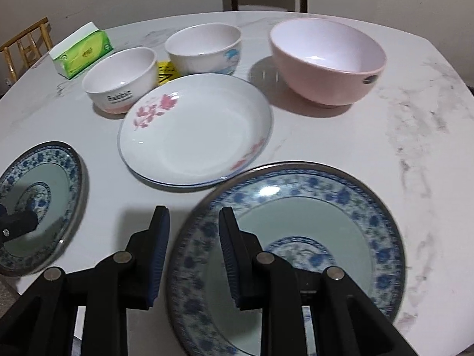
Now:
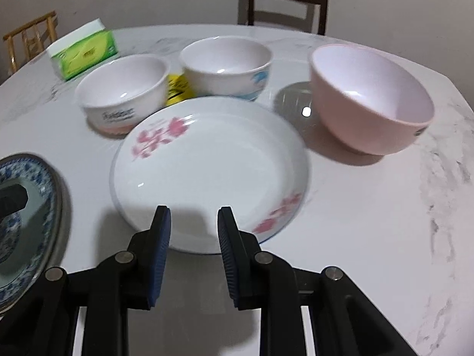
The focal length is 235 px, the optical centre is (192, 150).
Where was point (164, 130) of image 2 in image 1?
[157, 105]
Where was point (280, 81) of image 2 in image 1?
[255, 56]
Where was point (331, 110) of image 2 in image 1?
[291, 73]
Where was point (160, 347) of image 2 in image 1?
[164, 272]
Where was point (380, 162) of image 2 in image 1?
[346, 113]
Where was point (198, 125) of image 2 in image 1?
[185, 98]
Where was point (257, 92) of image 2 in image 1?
[231, 66]
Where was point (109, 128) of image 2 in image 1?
[113, 109]
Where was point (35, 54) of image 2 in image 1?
[33, 60]
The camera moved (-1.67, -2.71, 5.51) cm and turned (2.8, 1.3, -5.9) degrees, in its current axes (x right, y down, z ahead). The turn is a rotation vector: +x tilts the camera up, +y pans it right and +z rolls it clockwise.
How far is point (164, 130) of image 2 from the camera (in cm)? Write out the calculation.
Same point in image 1: (157, 105)
Lens distortion: small
Corrected for the turn = (157, 105) rotated by (-2.8, -1.3, 5.9) degrees = (156, 113)
Parallax in y = 113 - 130 = -17 px
Pixels from centre = 113 - 150 = -37 px
Depth = (focal length * move down - pixels from centre * move ahead) / parallax = (235 * (-2.71) - (-37) * 5.51) / (-17) = (-636.85 - (-203.87)) / (-17) = -432.98 / (-17) = 25.5 cm
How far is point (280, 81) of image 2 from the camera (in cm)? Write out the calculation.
Same point in image 1: (255, 56)
Lens distortion: too large to triangulate
Estimated depth ≈ 32.0 cm
